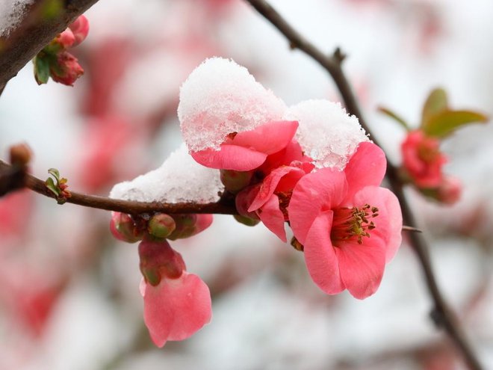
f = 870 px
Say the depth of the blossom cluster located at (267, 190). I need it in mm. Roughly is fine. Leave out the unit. 218
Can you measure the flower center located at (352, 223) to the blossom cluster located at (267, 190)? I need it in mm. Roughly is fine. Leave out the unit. 27
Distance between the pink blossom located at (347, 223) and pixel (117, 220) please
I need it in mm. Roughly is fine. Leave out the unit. 61
